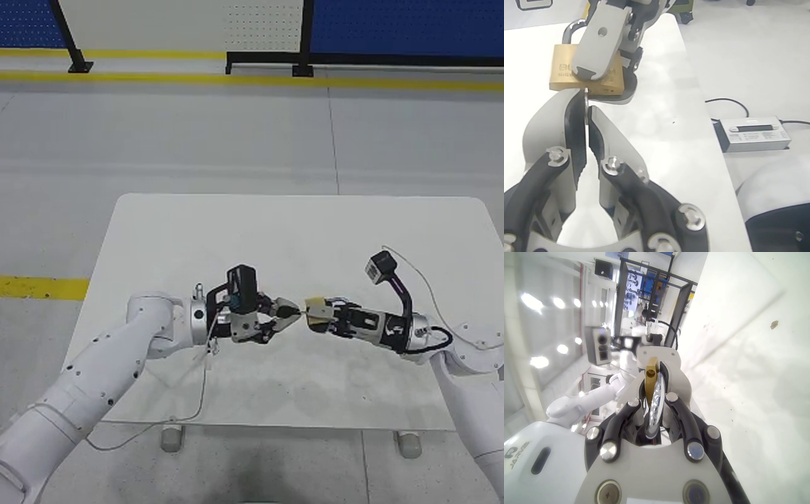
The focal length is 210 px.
* **camera-to-spot at pixel <717, 177> distance:** 29.7 cm
* **camera-to-brass padlock at <566, 71> distance:** 11.3 cm
* **camera-to-grey box at <752, 134> distance:** 103.2 cm
* **camera-to-key at <586, 97> distance:** 11.8 cm
* **camera-to-spot at pixel <504, 112> distance:** 33.6 cm
* **camera-to-spot at pixel <770, 189> distance:** 59.2 cm
* **the spot at pixel <804, 199> vs the spot at pixel <794, 48> closest:** the spot at pixel <804, 199>
